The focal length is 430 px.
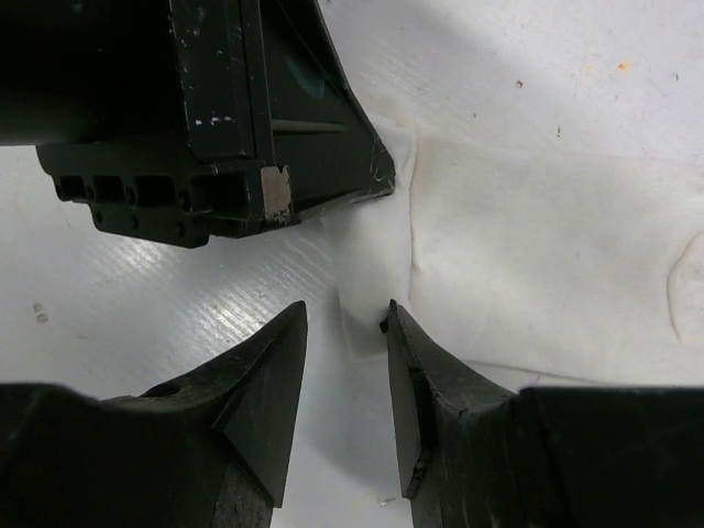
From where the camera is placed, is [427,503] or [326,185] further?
[326,185]

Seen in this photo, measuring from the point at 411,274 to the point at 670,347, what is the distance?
10.8 cm

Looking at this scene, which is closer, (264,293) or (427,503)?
(427,503)

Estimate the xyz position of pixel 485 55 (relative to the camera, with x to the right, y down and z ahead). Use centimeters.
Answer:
(5.2, -8.6, 18.0)

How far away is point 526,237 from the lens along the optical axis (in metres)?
0.18

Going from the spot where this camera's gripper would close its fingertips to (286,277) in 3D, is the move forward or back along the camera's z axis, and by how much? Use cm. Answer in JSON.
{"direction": "forward", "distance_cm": 2.9}

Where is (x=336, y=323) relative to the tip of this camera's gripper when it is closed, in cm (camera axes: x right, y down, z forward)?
(-0.5, 0.7, 2.8)

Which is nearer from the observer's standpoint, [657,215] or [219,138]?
[219,138]

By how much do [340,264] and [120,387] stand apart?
0.346ft

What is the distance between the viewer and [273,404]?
10.0 centimetres

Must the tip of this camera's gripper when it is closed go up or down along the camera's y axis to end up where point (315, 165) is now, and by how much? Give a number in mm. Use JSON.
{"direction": "up", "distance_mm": 47}

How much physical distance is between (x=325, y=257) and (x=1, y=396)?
0.14 m

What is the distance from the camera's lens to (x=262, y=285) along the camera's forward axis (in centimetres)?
17.9

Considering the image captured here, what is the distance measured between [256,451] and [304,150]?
78 mm

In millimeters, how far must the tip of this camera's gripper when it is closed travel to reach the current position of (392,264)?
36

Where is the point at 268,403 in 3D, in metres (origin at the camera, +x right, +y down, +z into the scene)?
(-0.021, 0.032, 0.097)

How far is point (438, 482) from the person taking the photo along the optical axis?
60mm

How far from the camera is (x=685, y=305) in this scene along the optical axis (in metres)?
0.17

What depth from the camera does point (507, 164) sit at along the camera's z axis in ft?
0.58

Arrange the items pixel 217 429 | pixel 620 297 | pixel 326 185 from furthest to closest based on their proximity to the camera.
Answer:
pixel 620 297 → pixel 326 185 → pixel 217 429

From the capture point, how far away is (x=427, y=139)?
0.587 ft

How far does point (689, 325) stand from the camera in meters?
0.17

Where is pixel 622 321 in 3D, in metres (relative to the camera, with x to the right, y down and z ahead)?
(0.106, 0.024, 0.173)

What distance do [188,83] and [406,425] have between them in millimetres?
78

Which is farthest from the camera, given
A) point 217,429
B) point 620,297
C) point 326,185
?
point 620,297

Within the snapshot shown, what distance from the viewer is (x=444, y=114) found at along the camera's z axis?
17.9cm
